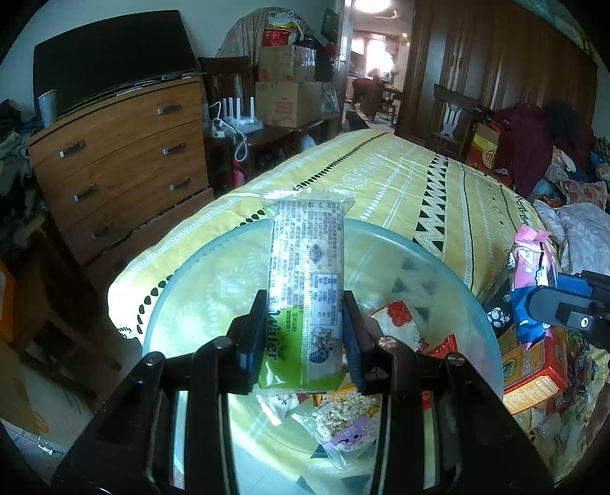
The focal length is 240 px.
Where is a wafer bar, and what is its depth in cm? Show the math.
Location: (307, 289)
Endpoints: (267, 287), (342, 292)
Span in the image = sqrt((342 - 267)^2 + (292 - 287)^2) = 75 px
Physical span: about 3.4 cm
Distance = focal length * physical span / span in the image = 240 * 3.4 / 75 = 10.9 cm
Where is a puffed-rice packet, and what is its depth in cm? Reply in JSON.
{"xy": [343, 423], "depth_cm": 19.1}
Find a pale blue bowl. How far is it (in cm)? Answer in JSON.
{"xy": [179, 289], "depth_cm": 19.0}
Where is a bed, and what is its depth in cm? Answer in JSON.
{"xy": [419, 190], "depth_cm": 67.9}
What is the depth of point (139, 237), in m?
0.862
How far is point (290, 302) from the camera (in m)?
0.102
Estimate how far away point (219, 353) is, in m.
0.070
